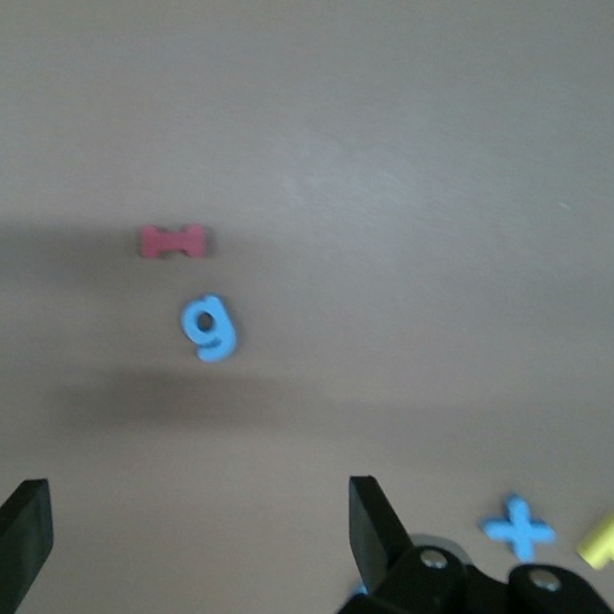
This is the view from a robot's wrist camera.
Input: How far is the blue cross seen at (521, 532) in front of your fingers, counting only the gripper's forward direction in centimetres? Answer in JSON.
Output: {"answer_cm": 11.8}
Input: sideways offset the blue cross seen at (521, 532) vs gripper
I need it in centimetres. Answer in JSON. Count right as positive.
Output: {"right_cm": 17.9}
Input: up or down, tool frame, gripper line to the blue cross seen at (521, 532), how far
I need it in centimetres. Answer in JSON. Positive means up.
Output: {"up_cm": -8.9}
